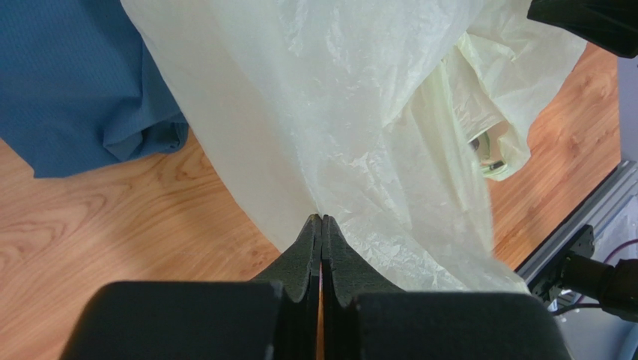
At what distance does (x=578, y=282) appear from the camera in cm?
53.1

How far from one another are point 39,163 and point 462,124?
364 mm

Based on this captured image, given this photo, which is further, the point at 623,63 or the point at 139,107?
the point at 623,63

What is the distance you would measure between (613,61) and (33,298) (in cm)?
82.5

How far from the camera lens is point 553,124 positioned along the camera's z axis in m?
0.49

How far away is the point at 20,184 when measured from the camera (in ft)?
0.67

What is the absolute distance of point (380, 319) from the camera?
3.1 centimetres

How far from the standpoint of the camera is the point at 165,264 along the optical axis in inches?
10.03

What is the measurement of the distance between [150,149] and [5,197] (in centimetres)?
8.8

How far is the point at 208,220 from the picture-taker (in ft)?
0.87

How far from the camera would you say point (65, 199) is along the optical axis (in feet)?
0.71

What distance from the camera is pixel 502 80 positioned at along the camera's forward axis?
1.053 feet

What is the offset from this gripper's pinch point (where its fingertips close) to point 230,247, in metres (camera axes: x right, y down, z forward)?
(-0.080, 0.037, 0.129)

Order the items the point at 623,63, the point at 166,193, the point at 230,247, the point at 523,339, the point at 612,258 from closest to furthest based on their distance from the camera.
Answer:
the point at 523,339
the point at 166,193
the point at 230,247
the point at 623,63
the point at 612,258

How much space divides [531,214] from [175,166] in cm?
51.2

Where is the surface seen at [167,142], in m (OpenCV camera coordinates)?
(-0.113, -0.029, 0.232)

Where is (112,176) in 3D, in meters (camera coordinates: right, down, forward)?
(-0.151, -0.005, 0.228)

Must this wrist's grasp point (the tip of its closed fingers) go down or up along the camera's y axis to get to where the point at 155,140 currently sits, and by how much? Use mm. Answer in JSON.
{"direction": "up", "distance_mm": 48}

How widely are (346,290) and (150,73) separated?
18.3cm

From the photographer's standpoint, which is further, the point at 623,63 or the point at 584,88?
the point at 623,63

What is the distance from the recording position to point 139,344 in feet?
0.10

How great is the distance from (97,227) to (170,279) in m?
0.07

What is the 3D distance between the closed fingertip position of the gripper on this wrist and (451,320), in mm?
119

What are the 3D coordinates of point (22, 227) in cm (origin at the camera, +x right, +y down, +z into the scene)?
(-19.7, 2.9, 20.8)

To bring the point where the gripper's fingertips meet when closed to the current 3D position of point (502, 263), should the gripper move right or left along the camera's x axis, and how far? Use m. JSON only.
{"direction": "right", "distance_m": 0.268}

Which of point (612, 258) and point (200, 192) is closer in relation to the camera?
point (200, 192)

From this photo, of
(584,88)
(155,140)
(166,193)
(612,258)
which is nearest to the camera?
(155,140)
